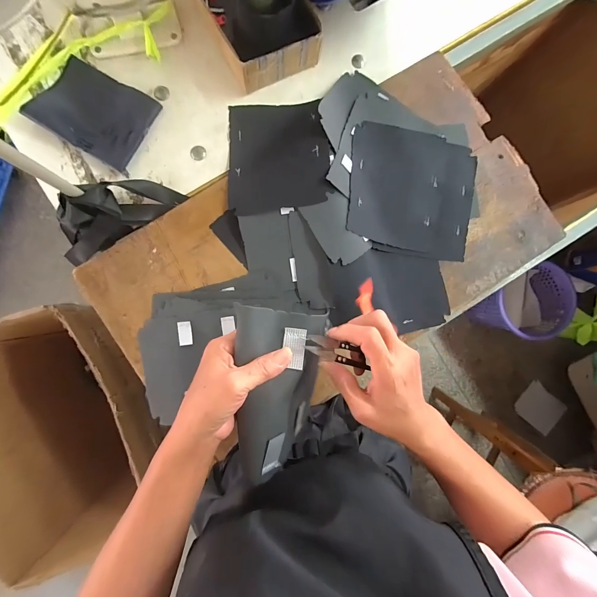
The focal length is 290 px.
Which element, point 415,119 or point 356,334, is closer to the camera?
point 356,334

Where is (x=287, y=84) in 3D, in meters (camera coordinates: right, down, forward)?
(-0.019, -0.363, 0.491)

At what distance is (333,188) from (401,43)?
33.4 centimetres

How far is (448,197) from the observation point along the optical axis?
49.4cm

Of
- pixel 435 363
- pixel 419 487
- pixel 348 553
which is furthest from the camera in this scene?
pixel 435 363

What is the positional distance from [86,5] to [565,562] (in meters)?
0.859

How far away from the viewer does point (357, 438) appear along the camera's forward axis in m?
0.374

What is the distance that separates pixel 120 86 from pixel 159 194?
195mm

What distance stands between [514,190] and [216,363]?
57.8cm

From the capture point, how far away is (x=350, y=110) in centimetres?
48.6

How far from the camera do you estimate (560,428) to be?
1238 millimetres

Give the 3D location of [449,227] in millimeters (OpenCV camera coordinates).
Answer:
(258, -122, 493)

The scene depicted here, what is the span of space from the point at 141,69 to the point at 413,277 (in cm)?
57.1

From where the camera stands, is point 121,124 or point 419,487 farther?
point 121,124

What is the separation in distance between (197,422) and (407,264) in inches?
15.72

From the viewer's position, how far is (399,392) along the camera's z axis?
0.767 feet

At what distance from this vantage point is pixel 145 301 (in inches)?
18.24

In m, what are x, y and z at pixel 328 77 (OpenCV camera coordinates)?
(0.051, -0.380, 0.495)

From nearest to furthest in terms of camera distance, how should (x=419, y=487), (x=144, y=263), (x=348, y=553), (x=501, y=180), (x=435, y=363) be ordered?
(x=348, y=553) → (x=419, y=487) → (x=144, y=263) → (x=501, y=180) → (x=435, y=363)

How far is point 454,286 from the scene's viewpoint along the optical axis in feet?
1.604

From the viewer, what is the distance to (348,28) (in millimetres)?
516

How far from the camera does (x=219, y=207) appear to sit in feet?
1.545

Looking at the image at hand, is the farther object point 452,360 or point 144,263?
point 452,360
